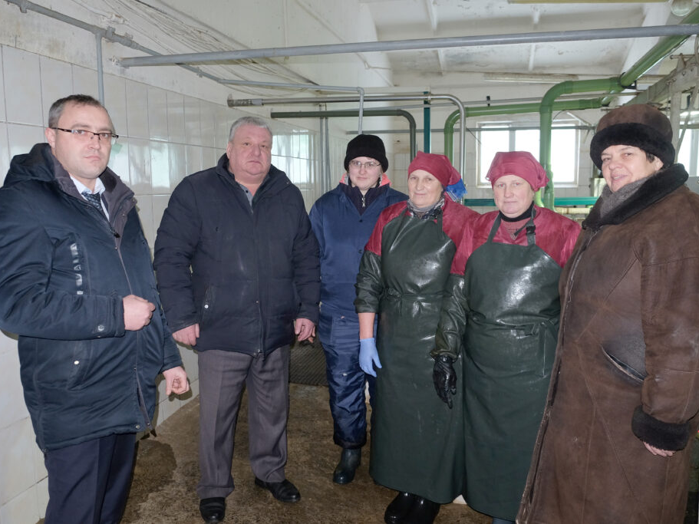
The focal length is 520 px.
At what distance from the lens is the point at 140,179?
8.64ft

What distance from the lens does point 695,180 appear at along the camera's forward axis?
9.15 ft

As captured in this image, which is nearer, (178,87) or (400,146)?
(178,87)

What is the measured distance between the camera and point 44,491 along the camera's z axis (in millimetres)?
2119

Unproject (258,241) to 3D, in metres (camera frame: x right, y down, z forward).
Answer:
(-0.35, -0.08, 2.01)

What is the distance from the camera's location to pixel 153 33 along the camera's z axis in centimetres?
271

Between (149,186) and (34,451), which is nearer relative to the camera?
(34,451)

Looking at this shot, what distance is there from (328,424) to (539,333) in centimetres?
161

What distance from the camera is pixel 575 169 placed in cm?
861

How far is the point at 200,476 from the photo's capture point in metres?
2.23

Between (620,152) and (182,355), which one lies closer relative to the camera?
(620,152)

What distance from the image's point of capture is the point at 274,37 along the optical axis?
13.6 ft

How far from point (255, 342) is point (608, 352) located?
4.06 ft

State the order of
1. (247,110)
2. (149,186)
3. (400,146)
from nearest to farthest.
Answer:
(149,186) → (247,110) → (400,146)

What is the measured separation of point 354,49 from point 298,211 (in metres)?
0.68

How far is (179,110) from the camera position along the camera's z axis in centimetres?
295

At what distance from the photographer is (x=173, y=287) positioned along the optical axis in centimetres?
195

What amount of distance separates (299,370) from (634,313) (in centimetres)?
280

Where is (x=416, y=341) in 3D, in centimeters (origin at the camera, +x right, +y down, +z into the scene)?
(25, 30, 193)

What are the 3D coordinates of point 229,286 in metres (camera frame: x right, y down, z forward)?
(-0.46, 0.09, 1.99)

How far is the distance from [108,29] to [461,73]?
7473mm

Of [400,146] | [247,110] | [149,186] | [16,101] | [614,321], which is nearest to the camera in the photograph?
[614,321]

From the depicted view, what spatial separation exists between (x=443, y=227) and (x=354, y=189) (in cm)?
56
